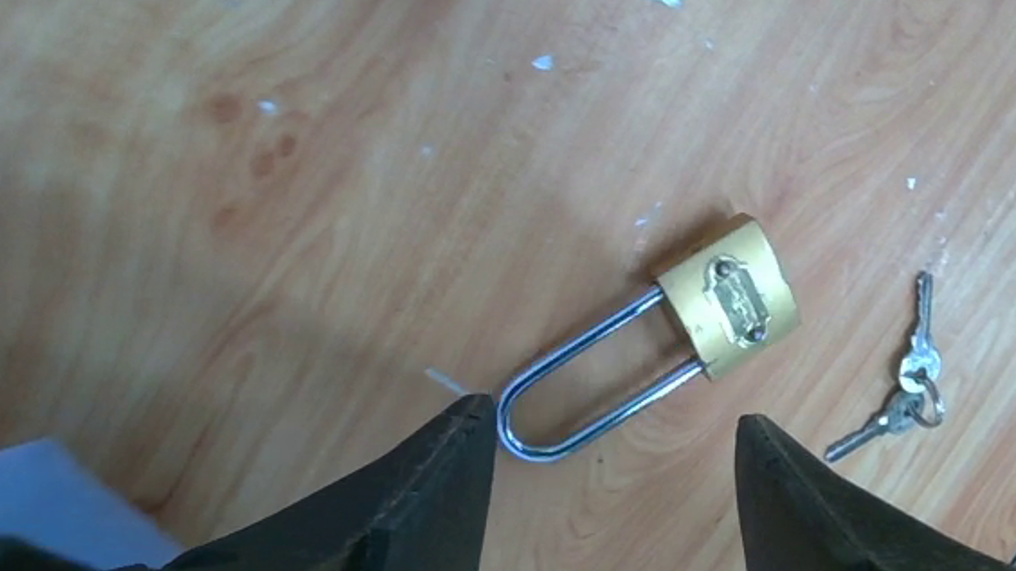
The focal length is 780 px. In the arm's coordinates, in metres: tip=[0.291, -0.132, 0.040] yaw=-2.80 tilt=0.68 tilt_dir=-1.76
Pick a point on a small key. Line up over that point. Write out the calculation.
Small key: at (925, 361)
Spot straight below the gripper: (565, 368)
Gap right in the image ≈ 0.107 m
Gap up in the image ≈ -0.013 m
Image right, in the arm's axes = (cos(yaw), sin(yaw)) = (cos(-2.80), sin(-2.80)) = (-0.942, -0.335)
Image up, in the arm's axes = (-sin(yaw), cos(yaw)) = (0.335, -0.942)
Move = gap right · image right + gap up · image up = 0.107 · (-0.942, -0.335) + (-0.013) · (0.335, -0.942) = (-0.105, -0.024) m
New position = tip + move = (0.291, -0.132) + (-0.105, -0.024) = (0.186, -0.156) m
Length of the move = √((-0.105)² + (-0.024)²) = 0.108 m
Lined up to begin with (within 0.02 m)? 0.108 ≥ 0.02, so no
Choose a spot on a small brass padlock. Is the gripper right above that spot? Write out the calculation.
Small brass padlock: at (728, 296)
Spot straight below the gripper: (565, 368)
Gap right in the image ≈ 0.035 m
Gap up in the image ≈ 0.016 m
Image right, in the arm's axes = (cos(yaw), sin(yaw)) = (cos(-2.80), sin(-2.80)) = (-0.942, -0.335)
Image up, in the arm's axes = (-sin(yaw), cos(yaw)) = (0.335, -0.942)
Move = gap right · image right + gap up · image up = 0.035 · (-0.942, -0.335) + 0.016 · (0.335, -0.942) = (-0.028, -0.027) m
New position = tip + move = (0.291, -0.132) + (-0.028, -0.027) = (0.263, -0.159) m
Length of the move = √((-0.028)² + (-0.027)²) = 0.039 m
Lined up (within 0.02 m)? 0.039 ≥ 0.02, so no
